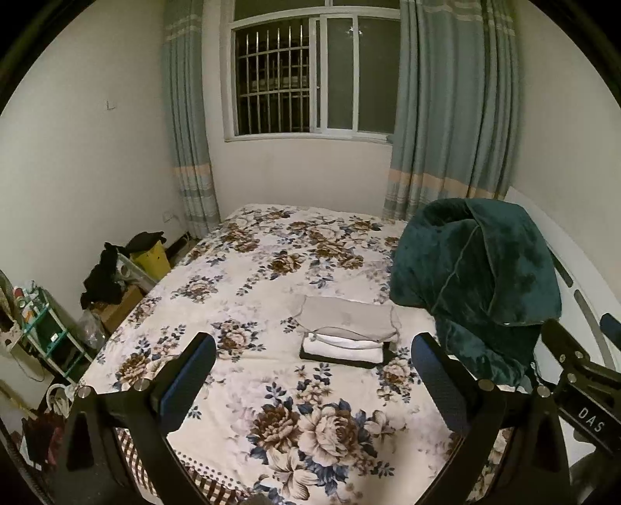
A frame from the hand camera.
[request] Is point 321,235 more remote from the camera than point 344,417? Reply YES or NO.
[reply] YES
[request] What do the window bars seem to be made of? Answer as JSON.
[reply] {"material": "metal"}
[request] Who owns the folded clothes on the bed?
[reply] I can't tell from the photo who owns them.
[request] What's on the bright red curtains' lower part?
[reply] The curtains are blue-green, with pale bands there.
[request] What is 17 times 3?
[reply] It's 51.
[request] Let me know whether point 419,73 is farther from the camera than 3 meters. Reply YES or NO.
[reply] NO
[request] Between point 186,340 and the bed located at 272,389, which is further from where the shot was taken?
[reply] My answer is point 186,340.
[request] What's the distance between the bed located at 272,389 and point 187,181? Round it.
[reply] It's about 2.09 meters.
